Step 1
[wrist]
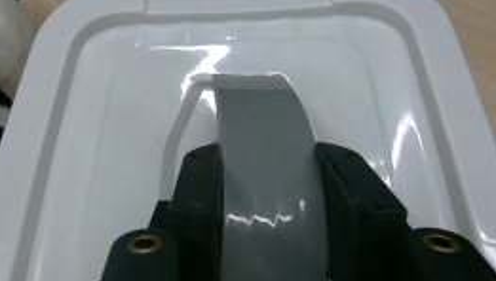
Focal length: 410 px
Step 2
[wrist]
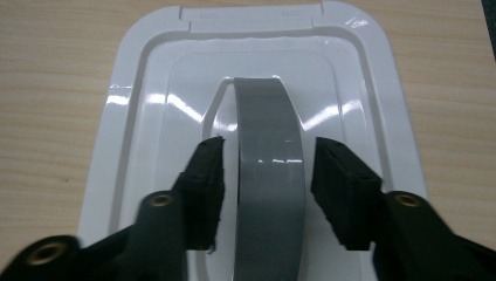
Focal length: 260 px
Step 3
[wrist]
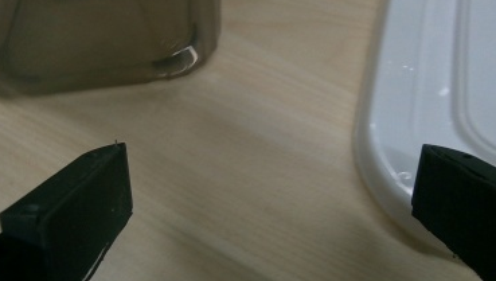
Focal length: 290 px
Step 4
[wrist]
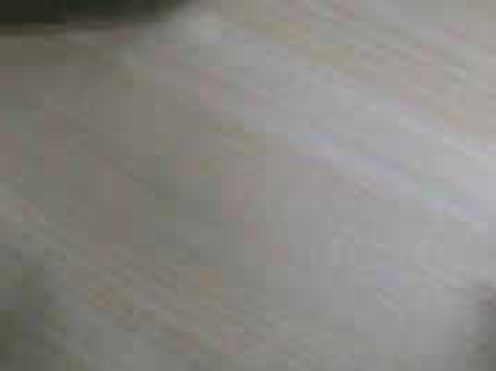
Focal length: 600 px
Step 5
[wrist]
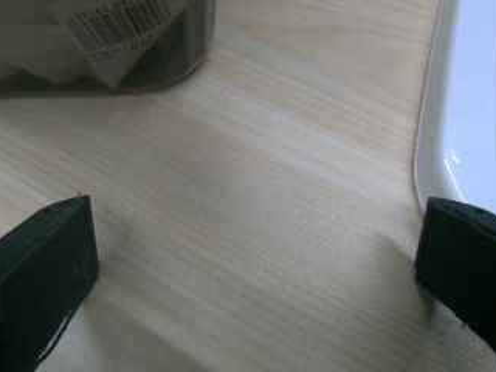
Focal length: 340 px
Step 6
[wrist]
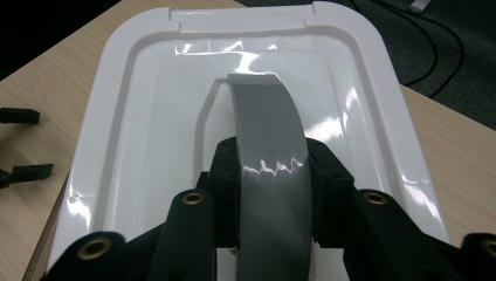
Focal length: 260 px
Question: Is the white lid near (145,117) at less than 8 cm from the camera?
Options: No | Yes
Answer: No

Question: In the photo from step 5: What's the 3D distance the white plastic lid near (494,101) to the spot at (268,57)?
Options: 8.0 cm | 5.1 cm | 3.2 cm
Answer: 8.0 cm

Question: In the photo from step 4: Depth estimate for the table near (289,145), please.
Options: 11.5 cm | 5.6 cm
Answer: 11.5 cm

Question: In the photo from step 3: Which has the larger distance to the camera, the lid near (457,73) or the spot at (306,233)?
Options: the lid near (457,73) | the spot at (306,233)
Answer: the lid near (457,73)

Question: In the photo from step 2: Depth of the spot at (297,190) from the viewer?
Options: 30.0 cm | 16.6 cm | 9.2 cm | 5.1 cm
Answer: 9.2 cm

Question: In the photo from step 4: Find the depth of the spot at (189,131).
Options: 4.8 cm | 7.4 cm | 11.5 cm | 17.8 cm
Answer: 11.5 cm

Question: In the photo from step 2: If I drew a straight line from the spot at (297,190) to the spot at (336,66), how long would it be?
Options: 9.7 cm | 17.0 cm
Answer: 9.7 cm

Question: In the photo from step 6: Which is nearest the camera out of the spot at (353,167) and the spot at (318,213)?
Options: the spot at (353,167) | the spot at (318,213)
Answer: the spot at (318,213)

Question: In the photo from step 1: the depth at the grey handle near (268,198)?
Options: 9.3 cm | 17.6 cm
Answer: 9.3 cm

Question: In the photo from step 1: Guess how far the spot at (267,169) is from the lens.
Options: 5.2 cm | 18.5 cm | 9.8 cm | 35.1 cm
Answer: 9.8 cm

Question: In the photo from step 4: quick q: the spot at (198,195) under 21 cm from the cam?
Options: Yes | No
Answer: Yes

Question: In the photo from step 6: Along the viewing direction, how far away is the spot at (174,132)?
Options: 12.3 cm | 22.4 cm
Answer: 12.3 cm

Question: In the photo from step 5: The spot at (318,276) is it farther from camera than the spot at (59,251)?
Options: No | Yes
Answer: Yes

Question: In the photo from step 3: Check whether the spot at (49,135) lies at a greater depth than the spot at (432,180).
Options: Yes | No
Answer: Yes

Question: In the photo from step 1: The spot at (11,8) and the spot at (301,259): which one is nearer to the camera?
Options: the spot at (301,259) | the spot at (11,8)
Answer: the spot at (301,259)

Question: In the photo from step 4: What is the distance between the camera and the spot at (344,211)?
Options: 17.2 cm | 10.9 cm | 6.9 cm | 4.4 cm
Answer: 10.9 cm

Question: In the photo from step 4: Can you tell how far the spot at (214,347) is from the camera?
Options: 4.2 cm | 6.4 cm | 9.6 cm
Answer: 9.6 cm

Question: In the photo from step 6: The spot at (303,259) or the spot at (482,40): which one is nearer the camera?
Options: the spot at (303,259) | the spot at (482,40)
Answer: the spot at (303,259)

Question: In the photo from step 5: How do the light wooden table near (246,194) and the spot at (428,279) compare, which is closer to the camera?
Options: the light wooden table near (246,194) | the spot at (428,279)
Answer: the spot at (428,279)

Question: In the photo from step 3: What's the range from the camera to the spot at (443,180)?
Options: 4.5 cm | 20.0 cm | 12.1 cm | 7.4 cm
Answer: 7.4 cm

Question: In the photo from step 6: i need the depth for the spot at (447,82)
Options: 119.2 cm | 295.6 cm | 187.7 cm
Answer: 119.2 cm

